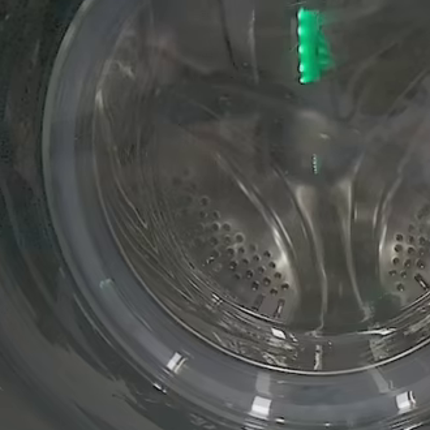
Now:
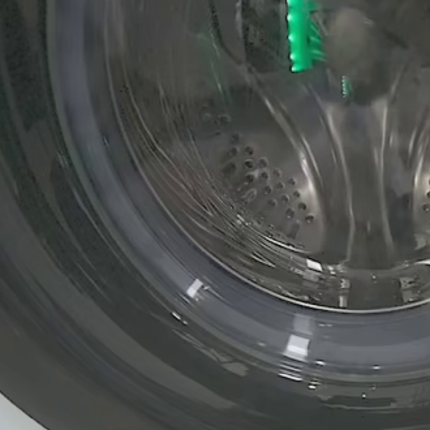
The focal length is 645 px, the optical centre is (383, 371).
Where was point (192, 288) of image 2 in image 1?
[170, 360]
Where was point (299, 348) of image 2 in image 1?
[262, 408]
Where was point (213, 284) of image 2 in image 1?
[189, 355]
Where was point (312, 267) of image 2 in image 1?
[277, 336]
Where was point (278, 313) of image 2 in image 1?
[250, 378]
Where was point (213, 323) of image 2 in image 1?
[190, 390]
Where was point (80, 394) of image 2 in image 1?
out of view
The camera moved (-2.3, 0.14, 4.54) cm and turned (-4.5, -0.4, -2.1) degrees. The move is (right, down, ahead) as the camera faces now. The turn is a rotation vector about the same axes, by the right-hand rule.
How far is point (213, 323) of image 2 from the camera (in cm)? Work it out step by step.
Match in image 1: (190, 390)
Lens distortion: small
Corrected for the turn = (190, 390) rotated by (4.5, 0.4, 2.1) degrees = (195, 332)
Parallax in x = 195 − 213 = -18 px
Pixels from centre = 195 − 383 = -188 px
Depth = (focal length × move right − pixels from centre × move ahead) / parallax = (645 × (-2.3) − (-188) × 4.54) / (-18) = (-1483.5 − (-853.52)) / (-18) = -629.98 / (-18) = 35.0 cm
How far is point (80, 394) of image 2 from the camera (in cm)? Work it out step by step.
Match in image 1: out of view, so can't triangulate
Depth ≈ 32.5 cm
